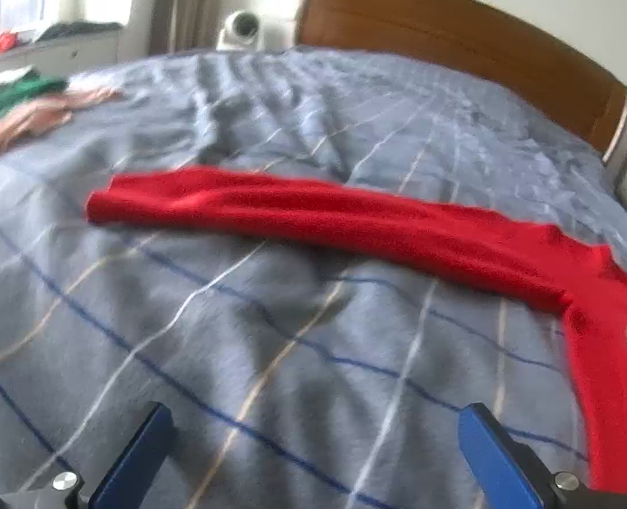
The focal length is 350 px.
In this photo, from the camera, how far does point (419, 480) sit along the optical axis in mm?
103

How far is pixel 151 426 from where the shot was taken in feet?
0.272

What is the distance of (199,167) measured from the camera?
0.227 meters

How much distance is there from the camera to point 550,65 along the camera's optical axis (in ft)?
4.238

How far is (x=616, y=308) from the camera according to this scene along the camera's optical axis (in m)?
0.241

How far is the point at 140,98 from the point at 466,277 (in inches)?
17.00

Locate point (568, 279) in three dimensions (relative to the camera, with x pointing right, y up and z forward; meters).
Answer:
(0.216, -0.012, 0.244)

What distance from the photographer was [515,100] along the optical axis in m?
1.233

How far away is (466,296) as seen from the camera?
193 mm

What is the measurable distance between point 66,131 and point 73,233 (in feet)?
0.625

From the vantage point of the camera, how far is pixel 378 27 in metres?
1.511

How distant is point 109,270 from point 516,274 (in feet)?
0.775

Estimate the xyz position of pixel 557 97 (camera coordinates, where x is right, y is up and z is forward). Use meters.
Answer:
(1.198, 0.839, 1.337)

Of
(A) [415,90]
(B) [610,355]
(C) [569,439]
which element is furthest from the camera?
(A) [415,90]

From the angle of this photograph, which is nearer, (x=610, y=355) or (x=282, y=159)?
(x=610, y=355)

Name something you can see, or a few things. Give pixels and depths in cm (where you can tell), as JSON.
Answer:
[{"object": "red sweater", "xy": [620, 339]}, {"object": "wooden headboard", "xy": [461, 42], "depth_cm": 140.4}, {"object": "grey checked bed", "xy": [259, 361], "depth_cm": 12.9}]

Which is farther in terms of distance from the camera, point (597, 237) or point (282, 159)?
point (597, 237)

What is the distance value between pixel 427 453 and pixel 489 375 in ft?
0.186
